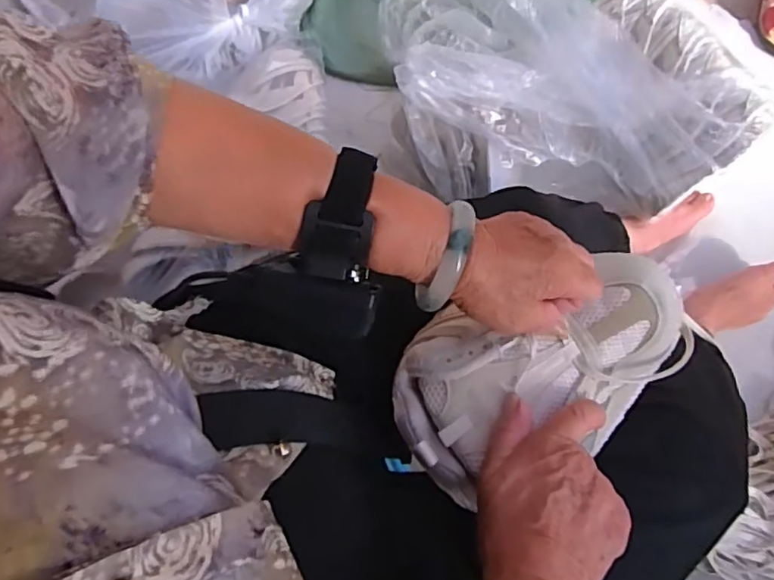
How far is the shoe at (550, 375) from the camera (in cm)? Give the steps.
Opposite edges: (398, 430), (683, 300)
True size across the view ≈ 21.7 cm
Apparent size = √((683 - 398)² + (430 - 300)²) = 313 px
Focal length ≈ 590 px
Distance from the camera = focal length × true size / apparent size = 590 × 21.7 / 313 = 40.9 cm
